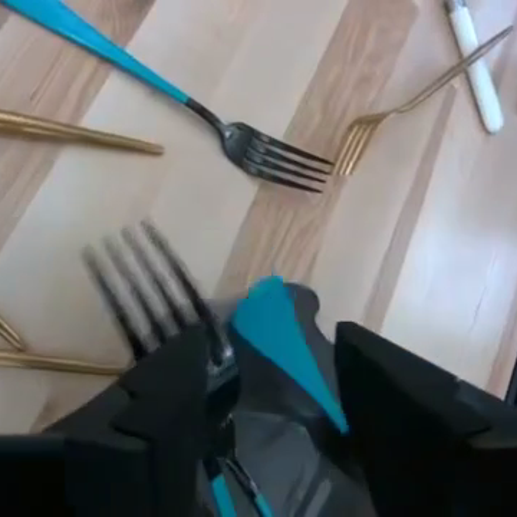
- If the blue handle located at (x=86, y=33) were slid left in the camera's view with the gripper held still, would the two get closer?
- no
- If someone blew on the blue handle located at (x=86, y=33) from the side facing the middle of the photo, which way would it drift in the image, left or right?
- left
